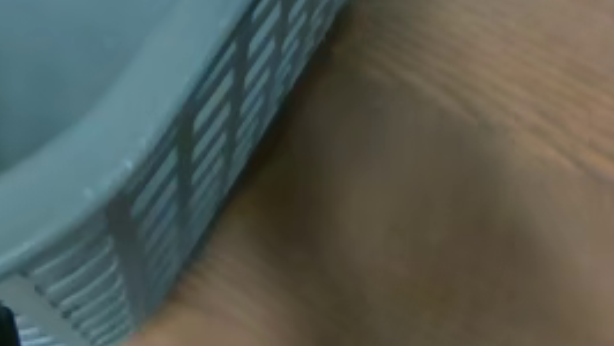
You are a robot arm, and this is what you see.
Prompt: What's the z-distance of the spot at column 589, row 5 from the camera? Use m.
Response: 0.536 m.

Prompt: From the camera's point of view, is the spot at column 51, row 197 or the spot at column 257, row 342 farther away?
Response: The spot at column 257, row 342.

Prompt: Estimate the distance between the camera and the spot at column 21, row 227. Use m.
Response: 0.146 m.

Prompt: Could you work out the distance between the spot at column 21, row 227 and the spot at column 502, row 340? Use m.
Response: 0.331 m.

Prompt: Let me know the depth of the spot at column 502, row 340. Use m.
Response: 0.423 m.

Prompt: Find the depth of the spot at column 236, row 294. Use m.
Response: 0.424 m.

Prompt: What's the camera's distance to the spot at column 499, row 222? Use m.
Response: 0.454 m.

